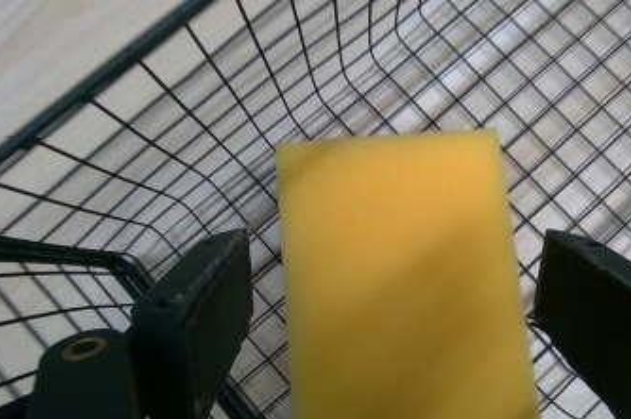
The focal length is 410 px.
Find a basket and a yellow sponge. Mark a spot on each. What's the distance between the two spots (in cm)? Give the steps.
Basket: at (611, 83), depth ≈ 15.9 cm
Yellow sponge: at (412, 380), depth ≈ 11.0 cm
Gap in the image plane ≈ 12.9 cm
Depth gap = 15.9 − 11.0 = 4.9 cm
Distance = √(gap in the image plane² + depth gap²) = √(12.9² + 4.9²) = 13.8 cm
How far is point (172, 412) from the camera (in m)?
0.065
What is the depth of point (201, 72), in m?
0.161
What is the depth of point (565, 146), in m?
0.156
